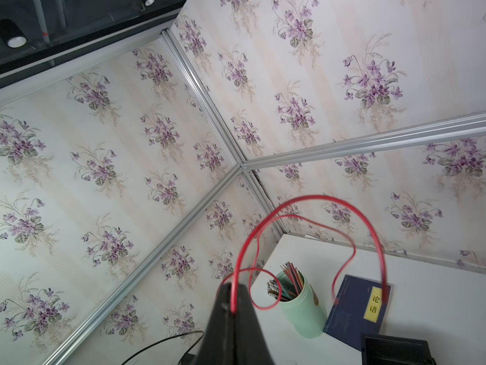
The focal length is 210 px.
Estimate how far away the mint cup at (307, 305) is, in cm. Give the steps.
Real size ≈ 10.2 cm
Edges: (287, 319), (318, 298)
Size in the image = sqrt((318 - 287)^2 + (319 - 298)^2) = 37 px
Depth = focal length * real size / size in the image = 210 * 10.2 / 37 = 57.9 cm
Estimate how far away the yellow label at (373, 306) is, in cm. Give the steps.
Real size ≈ 8.8 cm
Edges: (369, 320), (379, 288)
Size in the image = sqrt((379 - 369)^2 + (320 - 288)^2) = 34 px
Depth = focal length * real size / size in the image = 210 * 8.8 / 34 = 54.4 cm
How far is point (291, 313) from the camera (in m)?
0.583
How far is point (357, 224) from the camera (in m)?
0.739
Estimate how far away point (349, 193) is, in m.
0.697
